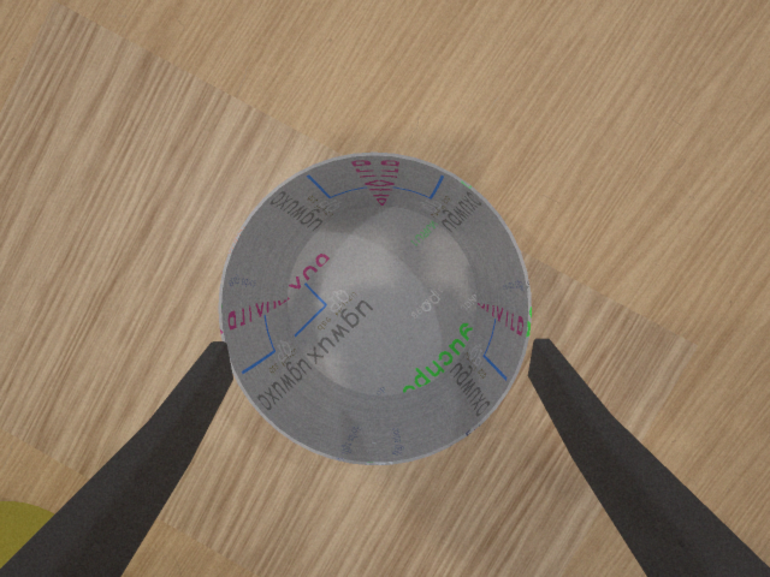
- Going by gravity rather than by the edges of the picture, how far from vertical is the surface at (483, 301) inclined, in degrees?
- Approx. 20 deg
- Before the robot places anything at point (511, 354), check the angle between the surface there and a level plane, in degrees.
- Approx. 87 deg
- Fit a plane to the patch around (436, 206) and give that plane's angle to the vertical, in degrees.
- Approx. 15 deg
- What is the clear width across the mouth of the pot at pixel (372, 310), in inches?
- Approx. 5 inches
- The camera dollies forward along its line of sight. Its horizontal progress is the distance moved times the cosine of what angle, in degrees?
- Approx. 86 deg
